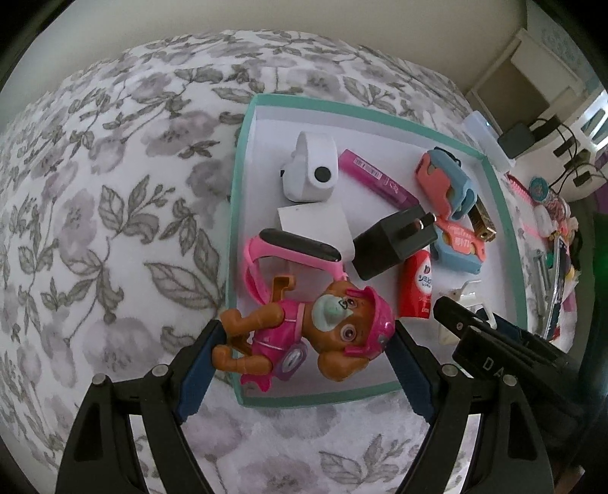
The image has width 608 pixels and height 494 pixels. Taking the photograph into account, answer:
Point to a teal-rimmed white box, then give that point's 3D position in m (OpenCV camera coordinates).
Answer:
(243, 160), at (-0.042, -0.072, 0.151)

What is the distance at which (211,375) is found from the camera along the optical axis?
86 mm

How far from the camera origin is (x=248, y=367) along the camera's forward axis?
0.09m

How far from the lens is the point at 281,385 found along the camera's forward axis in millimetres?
138

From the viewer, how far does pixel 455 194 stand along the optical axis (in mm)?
149

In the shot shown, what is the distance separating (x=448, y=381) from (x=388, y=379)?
100 mm

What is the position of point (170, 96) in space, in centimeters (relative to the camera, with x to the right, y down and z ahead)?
(-14.7, -18.3, 18.0)

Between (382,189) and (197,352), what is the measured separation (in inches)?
6.87

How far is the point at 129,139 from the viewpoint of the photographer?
161 mm

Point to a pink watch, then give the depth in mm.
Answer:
(289, 251), 116 mm

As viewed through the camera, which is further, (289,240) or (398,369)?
(289,240)

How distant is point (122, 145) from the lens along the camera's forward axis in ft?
0.52

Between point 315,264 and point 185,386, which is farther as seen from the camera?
point 315,264

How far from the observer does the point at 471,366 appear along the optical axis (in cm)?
8.5

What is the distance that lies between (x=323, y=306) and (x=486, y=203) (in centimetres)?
27.8

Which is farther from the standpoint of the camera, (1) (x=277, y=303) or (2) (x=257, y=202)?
(2) (x=257, y=202)

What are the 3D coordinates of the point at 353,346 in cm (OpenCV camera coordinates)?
(2.1, 3.5, 9.1)

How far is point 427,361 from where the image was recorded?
0.07 m

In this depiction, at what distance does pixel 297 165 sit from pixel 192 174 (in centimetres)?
9.0
